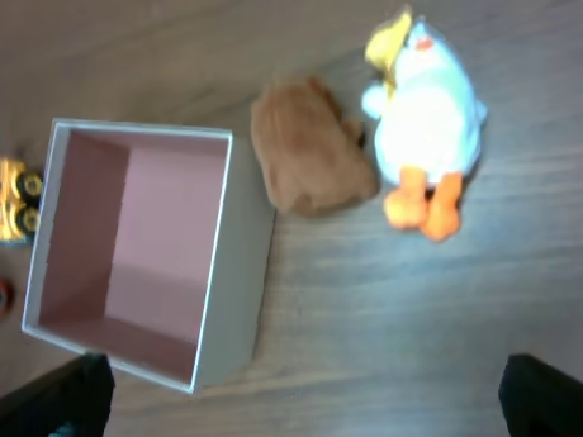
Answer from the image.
### With sorted(objs, key=lambda o: o.x), would the container at (156, 232) appear before or after a detection at the image's centre column?
before

### Someone directly behind the camera, looking where it looks, wants to face the duck. Should they turn left or right?
right

### If the left and right halves of the photo were swapped, would the duck end up in the left half?
yes

### To move the container at (156, 232) off the picture by the shortest route, should it be slid right or left?
left

